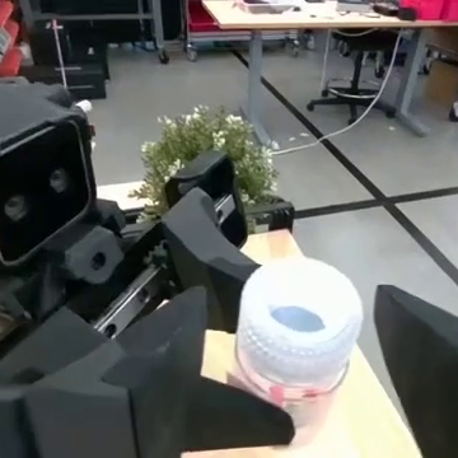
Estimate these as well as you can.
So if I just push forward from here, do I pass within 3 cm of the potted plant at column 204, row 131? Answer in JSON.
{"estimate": false}
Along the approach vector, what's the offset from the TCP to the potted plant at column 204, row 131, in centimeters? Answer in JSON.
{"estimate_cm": 39.8}
